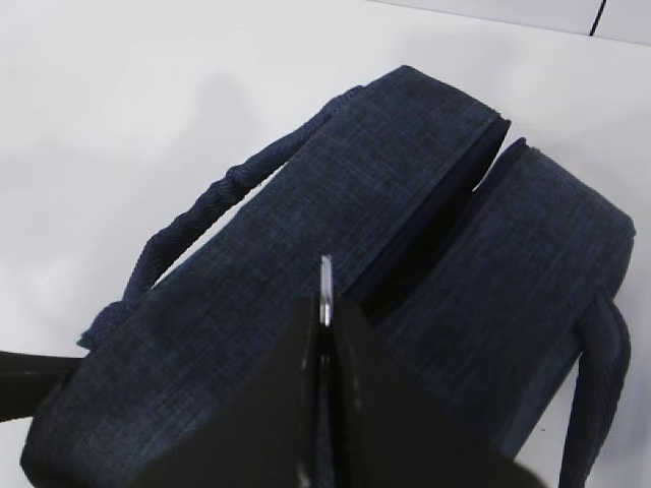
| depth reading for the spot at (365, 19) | 18.8 inches |
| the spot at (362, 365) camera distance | 3.4 inches |
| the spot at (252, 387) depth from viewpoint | 3.1 inches |
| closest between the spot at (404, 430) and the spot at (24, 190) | The spot at (404, 430) |
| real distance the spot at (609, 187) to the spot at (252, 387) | 14.0 inches |
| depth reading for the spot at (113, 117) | 18.5 inches |
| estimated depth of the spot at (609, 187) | 14.1 inches |
